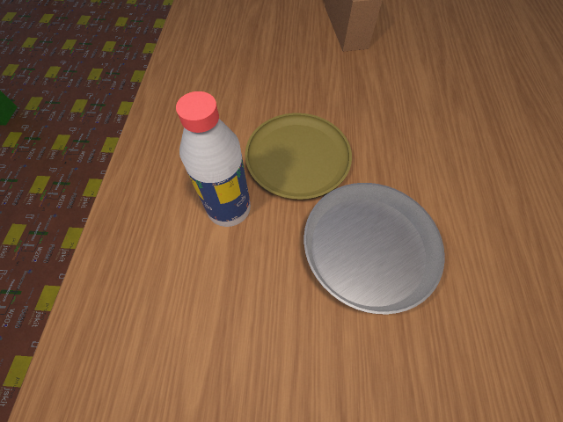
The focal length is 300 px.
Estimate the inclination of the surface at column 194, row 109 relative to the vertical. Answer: 90°
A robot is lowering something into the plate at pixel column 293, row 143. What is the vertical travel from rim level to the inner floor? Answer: 0.9 centimetres
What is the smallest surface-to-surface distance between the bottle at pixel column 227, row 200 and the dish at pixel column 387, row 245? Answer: 7.2 centimetres
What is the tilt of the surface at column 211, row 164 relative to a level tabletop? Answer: 67°
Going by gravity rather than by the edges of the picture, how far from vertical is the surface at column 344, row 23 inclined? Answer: 1°
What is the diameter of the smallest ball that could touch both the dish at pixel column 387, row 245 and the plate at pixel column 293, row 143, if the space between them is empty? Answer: 1.0 centimetres
